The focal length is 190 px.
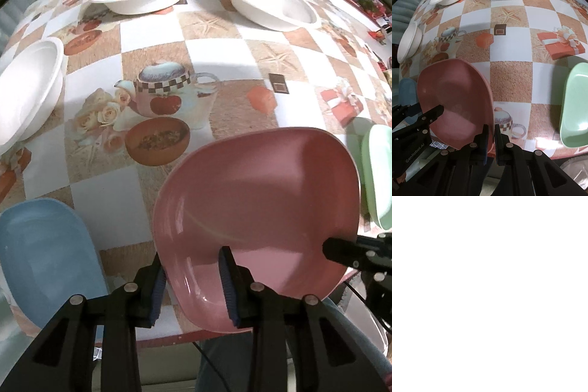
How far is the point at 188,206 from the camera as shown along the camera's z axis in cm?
11.5

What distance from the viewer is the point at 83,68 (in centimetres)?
13.1

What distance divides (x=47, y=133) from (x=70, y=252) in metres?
0.12

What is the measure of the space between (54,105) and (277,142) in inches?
7.94

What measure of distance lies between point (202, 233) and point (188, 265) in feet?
0.08

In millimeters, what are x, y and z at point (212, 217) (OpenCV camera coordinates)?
(11, 14, 119)

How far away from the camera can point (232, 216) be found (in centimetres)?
12.1

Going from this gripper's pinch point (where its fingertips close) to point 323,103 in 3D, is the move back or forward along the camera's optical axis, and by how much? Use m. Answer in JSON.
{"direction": "forward", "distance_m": 0.023}

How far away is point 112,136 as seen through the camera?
0.14 metres

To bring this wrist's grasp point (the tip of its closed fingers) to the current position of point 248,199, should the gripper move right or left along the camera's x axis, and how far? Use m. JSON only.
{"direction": "right", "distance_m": 0.036}

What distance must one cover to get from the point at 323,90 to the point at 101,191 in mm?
255

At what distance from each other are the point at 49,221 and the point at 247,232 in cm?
17.4

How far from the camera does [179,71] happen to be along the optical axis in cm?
14.0

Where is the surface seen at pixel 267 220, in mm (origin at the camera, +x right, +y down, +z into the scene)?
(51, 17, 125)

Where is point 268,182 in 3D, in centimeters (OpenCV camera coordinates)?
(4.8, -1.0, 11.7)

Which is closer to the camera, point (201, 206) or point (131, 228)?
point (201, 206)

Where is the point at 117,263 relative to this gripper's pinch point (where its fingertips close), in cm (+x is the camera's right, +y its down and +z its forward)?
(-6.6, 1.6, 1.3)

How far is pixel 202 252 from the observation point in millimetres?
123

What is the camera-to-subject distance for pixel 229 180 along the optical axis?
0.11m

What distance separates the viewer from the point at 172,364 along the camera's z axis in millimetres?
509

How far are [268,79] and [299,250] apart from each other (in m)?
0.16

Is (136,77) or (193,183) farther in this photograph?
(136,77)

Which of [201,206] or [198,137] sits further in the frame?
[198,137]

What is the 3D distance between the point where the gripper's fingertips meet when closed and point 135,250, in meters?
0.05

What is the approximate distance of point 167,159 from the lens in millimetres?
142
